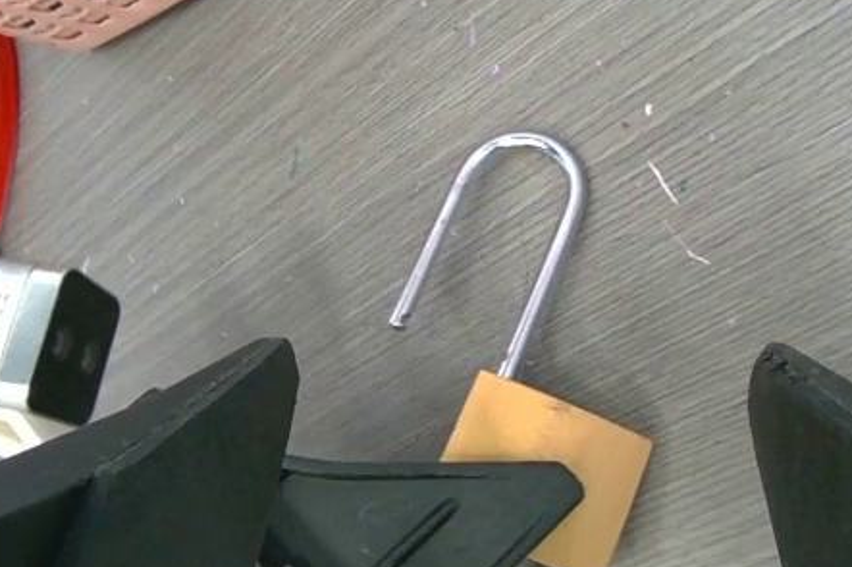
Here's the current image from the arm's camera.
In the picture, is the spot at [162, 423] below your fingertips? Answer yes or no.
Yes.
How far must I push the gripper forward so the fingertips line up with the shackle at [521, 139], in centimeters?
13.5 centimeters.
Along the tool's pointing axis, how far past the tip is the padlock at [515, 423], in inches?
1.5 inches.
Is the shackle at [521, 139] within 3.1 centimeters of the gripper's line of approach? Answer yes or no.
No.
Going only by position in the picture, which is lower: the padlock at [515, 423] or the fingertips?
The padlock at [515, 423].
